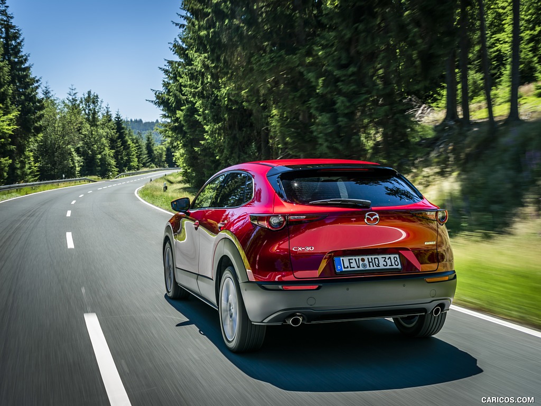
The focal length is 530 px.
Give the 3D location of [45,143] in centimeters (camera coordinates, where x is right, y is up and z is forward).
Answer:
(-3042, 803, 7212)

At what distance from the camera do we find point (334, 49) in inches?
565

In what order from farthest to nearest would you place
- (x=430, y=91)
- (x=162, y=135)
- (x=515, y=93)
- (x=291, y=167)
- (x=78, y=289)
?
1. (x=162, y=135)
2. (x=430, y=91)
3. (x=515, y=93)
4. (x=78, y=289)
5. (x=291, y=167)

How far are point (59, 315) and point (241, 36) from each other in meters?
13.0

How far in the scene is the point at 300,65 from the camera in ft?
51.0

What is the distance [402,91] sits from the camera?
1402cm

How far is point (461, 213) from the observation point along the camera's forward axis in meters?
13.1

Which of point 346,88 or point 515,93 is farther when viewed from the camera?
point 515,93

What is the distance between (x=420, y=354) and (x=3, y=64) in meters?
53.2

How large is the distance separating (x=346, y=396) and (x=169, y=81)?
4345 centimetres

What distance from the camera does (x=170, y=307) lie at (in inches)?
248

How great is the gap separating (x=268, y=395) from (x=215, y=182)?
2.94m

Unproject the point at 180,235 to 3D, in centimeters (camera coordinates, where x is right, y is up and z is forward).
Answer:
(-108, -39, 639)

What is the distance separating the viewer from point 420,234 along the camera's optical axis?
4359mm

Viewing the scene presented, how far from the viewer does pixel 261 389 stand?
372 cm

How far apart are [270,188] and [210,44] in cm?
1492

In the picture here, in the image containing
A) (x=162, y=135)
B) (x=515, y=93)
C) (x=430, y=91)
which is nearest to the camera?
(x=515, y=93)

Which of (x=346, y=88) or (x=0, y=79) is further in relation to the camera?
(x=0, y=79)

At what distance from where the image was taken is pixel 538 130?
1466cm

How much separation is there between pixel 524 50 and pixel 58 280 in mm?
28160

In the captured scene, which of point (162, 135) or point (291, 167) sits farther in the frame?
point (162, 135)

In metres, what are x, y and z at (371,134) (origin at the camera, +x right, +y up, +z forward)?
(2.73, 1.86, 14.41)

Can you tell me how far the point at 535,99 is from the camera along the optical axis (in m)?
22.6
